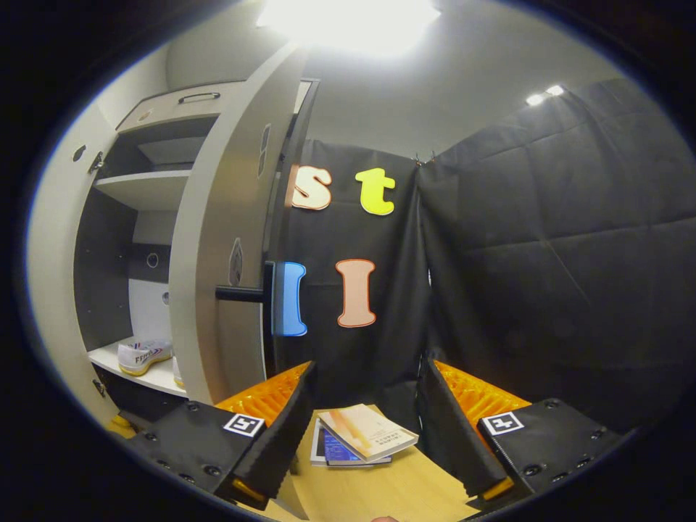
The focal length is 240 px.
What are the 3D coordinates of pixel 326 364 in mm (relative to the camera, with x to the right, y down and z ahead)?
(-99, 490, 882)

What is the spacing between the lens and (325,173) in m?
0.973

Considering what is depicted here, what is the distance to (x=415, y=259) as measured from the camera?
40.33 inches

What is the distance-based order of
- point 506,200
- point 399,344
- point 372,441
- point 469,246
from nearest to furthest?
point 372,441
point 506,200
point 469,246
point 399,344

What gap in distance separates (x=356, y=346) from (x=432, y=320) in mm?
367

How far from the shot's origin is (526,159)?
50.9cm

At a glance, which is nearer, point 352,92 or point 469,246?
point 469,246

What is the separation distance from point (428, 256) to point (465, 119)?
3.208ft

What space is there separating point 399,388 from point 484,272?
747 mm

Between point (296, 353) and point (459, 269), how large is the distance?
2.446 ft

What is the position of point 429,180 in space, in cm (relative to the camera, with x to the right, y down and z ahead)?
(39.0, -45.0, 102.0)

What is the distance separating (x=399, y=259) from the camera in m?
1.032

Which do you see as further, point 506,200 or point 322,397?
point 322,397

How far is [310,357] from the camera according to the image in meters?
0.865

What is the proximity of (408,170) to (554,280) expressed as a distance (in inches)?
37.25

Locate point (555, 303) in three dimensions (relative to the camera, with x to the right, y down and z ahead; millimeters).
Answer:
(526, 121, 402)

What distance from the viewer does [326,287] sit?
92.1cm

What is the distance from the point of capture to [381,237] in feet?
3.354

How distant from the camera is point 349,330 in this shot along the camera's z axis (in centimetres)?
92.9

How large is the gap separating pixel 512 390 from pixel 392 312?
636 mm

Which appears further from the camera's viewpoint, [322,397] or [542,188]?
[322,397]

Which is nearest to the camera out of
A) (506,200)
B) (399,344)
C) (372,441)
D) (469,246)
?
(372,441)

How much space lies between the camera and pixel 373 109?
1.066 metres
